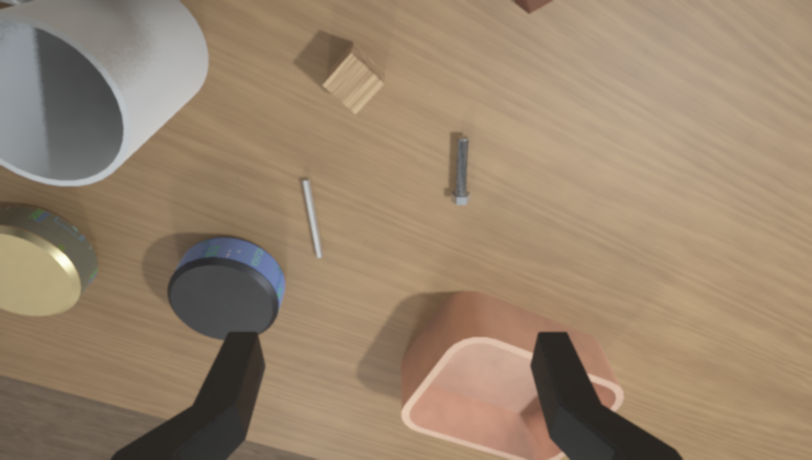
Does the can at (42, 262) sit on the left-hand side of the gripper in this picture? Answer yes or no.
yes
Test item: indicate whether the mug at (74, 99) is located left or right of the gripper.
left
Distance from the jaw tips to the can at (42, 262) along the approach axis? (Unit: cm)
18.7 cm
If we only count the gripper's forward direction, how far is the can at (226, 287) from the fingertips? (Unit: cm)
18.8 cm
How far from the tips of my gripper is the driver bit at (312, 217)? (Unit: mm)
252 mm
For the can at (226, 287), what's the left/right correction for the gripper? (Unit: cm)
13.1 cm to the left
